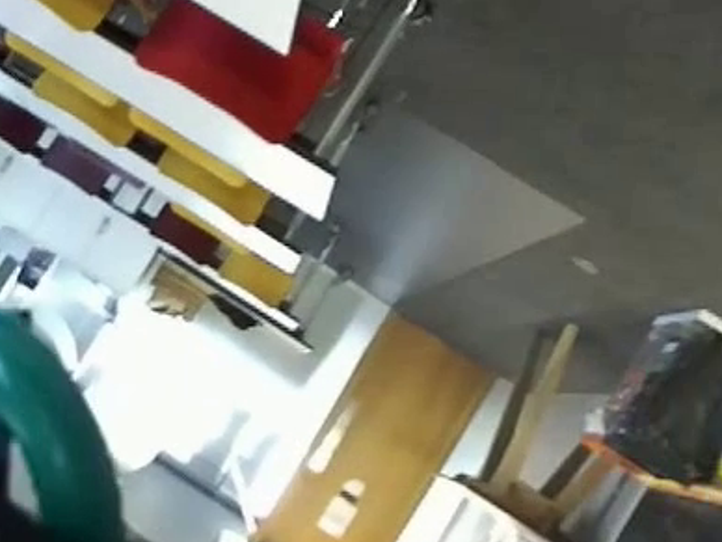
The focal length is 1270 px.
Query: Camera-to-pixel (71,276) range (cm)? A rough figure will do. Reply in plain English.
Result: Roughly 797 centimeters.
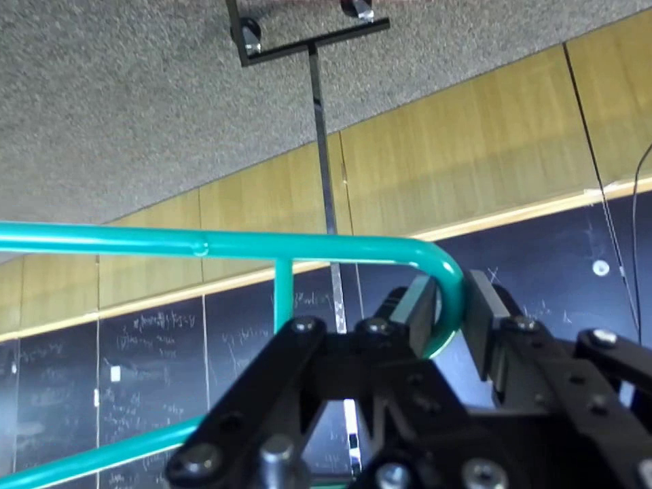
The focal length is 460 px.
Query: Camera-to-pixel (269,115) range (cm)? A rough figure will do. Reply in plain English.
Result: Roughly 219 centimeters.
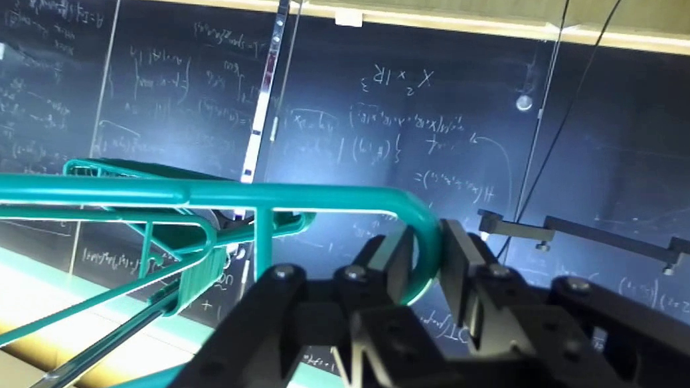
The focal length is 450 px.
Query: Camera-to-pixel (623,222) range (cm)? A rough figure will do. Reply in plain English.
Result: Roughly 166 centimeters.
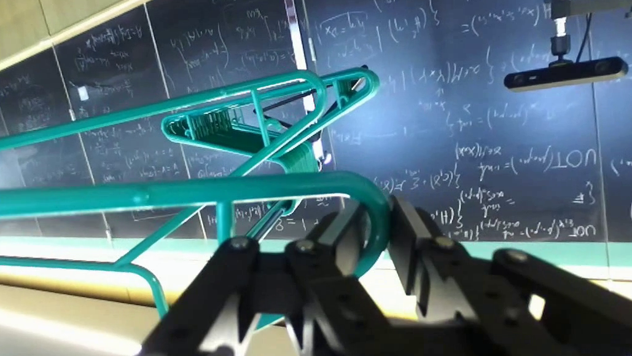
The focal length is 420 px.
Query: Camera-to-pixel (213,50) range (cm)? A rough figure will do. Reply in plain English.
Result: Roughly 230 centimeters.
